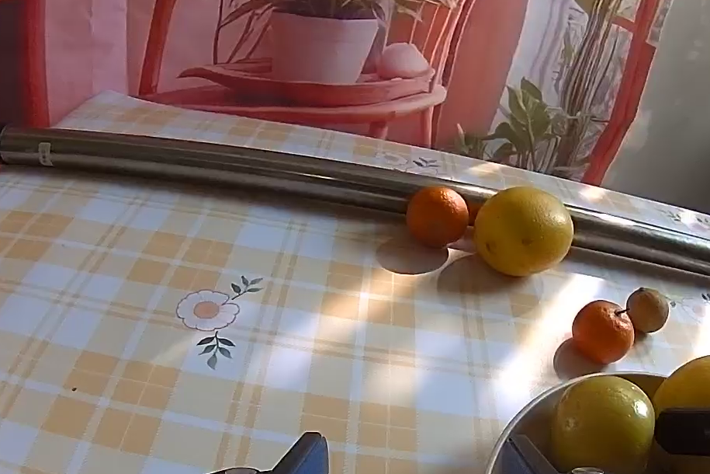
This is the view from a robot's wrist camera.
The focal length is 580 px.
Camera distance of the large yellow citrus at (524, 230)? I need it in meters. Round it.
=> 0.32 meters
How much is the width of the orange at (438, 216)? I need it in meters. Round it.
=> 0.04 meters
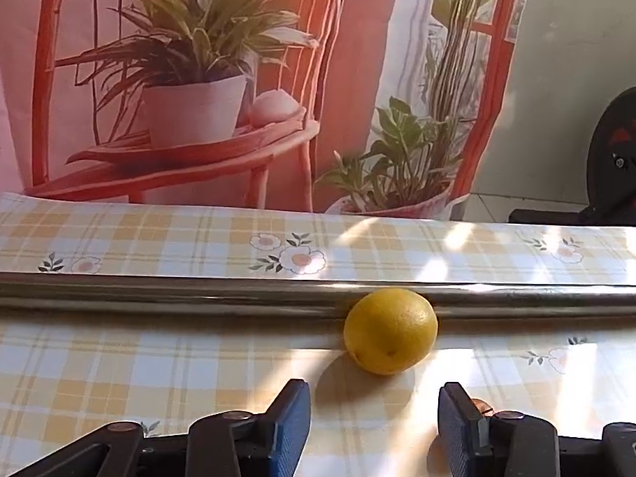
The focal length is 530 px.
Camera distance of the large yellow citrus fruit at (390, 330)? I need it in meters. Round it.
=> 0.32 meters
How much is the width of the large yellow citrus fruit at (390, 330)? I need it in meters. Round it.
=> 0.06 meters
